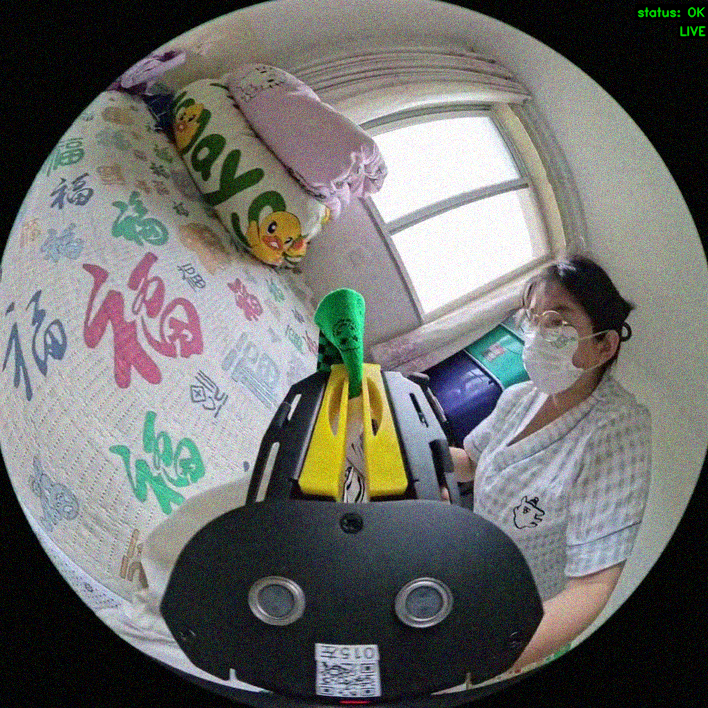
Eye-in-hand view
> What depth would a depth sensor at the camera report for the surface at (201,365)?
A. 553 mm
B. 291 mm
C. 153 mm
B
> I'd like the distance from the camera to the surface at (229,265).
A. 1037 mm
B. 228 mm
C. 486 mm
C
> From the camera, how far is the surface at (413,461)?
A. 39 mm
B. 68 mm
B
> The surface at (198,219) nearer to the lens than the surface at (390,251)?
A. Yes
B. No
A
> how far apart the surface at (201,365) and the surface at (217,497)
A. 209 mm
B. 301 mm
A
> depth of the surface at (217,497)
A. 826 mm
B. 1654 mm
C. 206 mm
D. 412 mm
C
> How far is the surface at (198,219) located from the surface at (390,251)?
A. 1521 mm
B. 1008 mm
B
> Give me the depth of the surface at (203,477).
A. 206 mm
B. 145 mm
A
